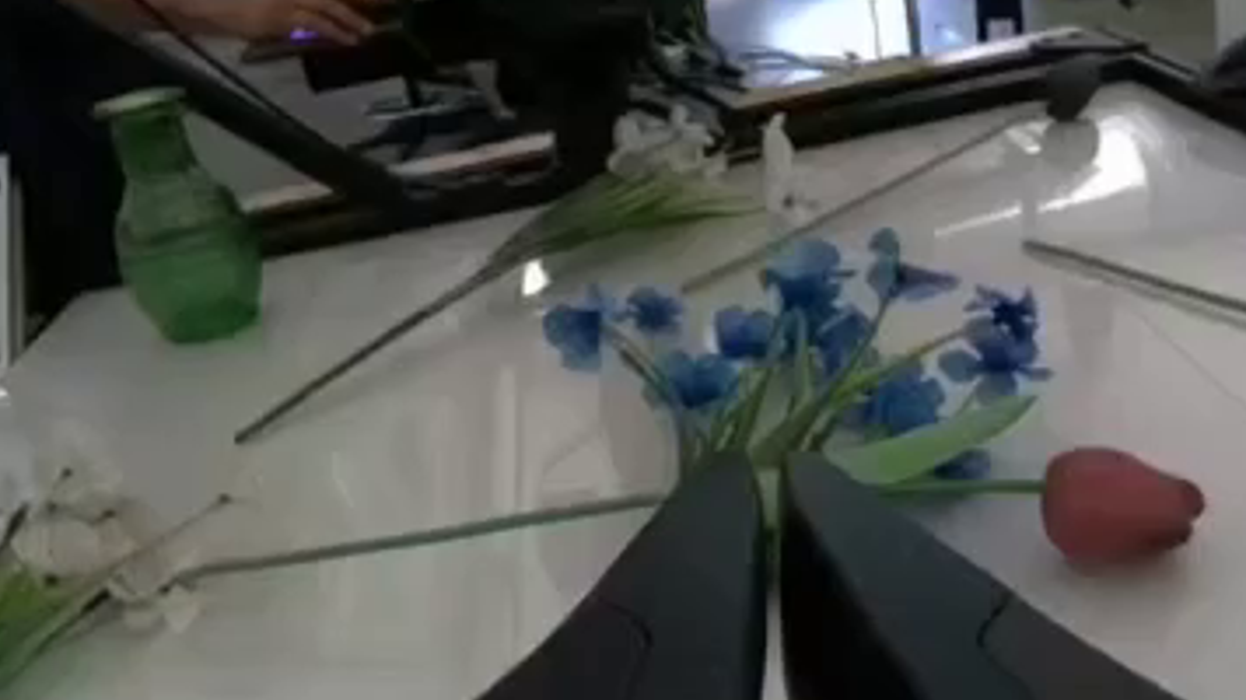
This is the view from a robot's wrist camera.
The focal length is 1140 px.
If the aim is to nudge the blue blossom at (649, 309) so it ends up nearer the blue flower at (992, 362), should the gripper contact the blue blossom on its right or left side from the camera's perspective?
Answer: left
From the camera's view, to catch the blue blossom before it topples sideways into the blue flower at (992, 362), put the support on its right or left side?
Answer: right
